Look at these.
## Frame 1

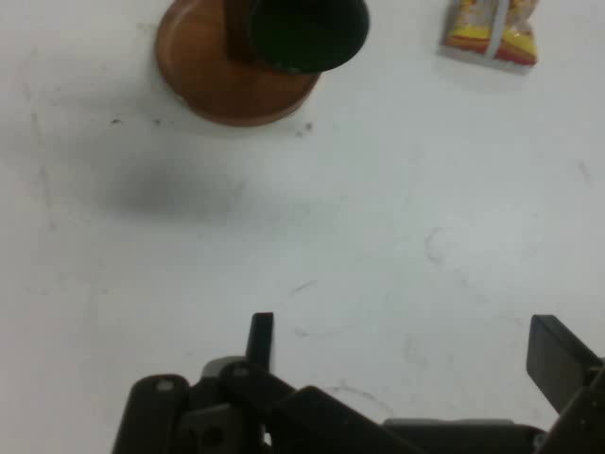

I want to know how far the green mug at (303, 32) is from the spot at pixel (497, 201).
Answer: 21.6cm.
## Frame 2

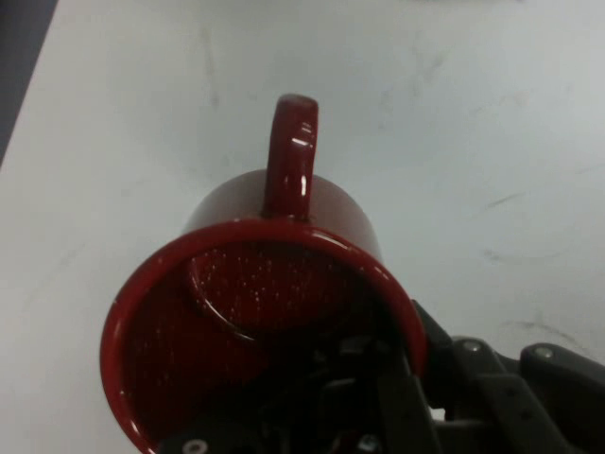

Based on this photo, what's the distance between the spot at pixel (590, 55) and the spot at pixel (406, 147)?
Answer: 13.0cm.
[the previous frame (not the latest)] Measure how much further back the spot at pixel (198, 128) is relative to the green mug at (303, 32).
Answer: 7.4cm.
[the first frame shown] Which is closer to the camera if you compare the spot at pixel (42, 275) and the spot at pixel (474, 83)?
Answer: The spot at pixel (42, 275).
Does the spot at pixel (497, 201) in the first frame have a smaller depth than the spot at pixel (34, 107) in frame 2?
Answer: No.
